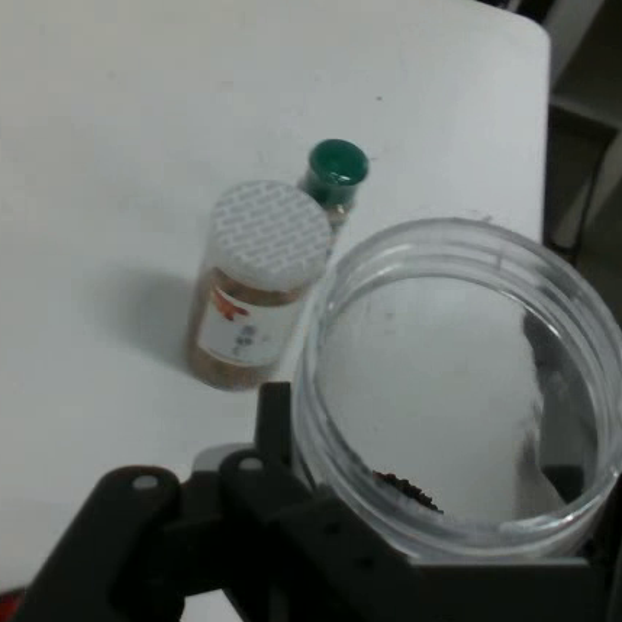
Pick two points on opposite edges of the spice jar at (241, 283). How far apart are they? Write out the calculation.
Real size ≈ 5.5 cm
Opposite edges: (201, 274), (300, 296)
Size in pixels = √((300 − 201)² + (296 − 274)²) = 101 px
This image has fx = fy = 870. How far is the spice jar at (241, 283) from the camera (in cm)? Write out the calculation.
Distance from the camera = focal length × real size ÷ size in pixels = 870 × 5.5 ÷ 101 = 47.4 cm
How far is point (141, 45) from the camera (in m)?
0.683
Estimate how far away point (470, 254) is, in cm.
20.6
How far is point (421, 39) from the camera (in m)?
0.761
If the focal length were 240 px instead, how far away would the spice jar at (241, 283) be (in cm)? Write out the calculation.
Distance from the camera = focal length × real size ÷ size in pixels = 240 × 5.5 ÷ 101 = 13.1 cm
